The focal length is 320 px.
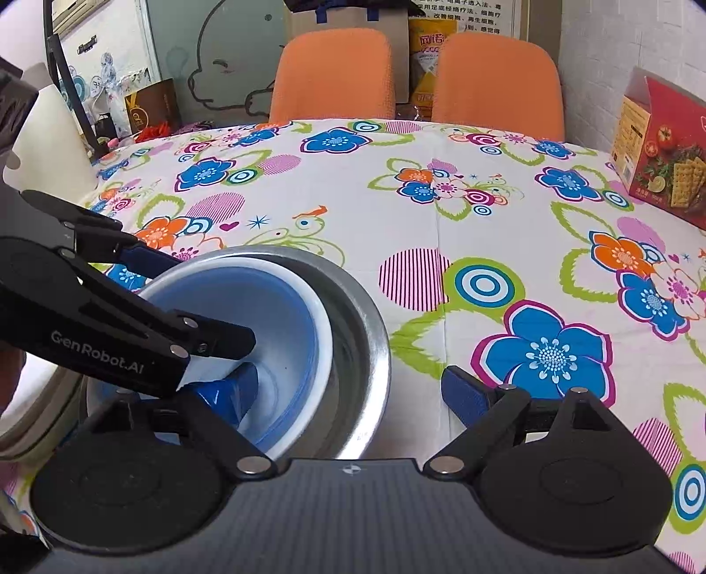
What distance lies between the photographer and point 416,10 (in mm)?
796

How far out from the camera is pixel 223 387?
4.00 inches

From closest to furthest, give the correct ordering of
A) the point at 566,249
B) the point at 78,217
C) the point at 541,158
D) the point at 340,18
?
1. the point at 78,217
2. the point at 566,249
3. the point at 541,158
4. the point at 340,18

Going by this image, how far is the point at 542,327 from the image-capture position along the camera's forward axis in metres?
0.174

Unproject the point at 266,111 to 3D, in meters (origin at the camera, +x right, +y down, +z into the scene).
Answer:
(-0.417, -0.857, 1.392)

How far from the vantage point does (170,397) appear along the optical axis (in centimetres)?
9.2

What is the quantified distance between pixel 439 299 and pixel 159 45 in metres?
1.931

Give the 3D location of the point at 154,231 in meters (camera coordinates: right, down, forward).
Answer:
(-0.197, -0.056, 0.280)

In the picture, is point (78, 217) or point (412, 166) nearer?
point (78, 217)

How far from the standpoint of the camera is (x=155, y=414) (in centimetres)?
7.3

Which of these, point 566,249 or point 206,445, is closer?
point 206,445

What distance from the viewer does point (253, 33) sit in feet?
3.620

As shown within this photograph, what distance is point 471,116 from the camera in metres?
0.740

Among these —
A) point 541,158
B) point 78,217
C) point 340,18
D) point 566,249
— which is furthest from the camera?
point 340,18

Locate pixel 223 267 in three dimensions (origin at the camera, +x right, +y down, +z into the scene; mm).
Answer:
(-61, -10, 147)

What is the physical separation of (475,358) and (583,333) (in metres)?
0.078

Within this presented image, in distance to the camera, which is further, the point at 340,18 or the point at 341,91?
the point at 340,18

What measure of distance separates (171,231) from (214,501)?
29.1 centimetres

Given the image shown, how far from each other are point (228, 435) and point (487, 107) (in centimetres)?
91.1

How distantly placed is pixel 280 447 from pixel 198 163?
1.376 feet

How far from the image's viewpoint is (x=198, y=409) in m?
0.075

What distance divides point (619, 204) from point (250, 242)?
38.2 centimetres

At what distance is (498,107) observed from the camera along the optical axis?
712 millimetres
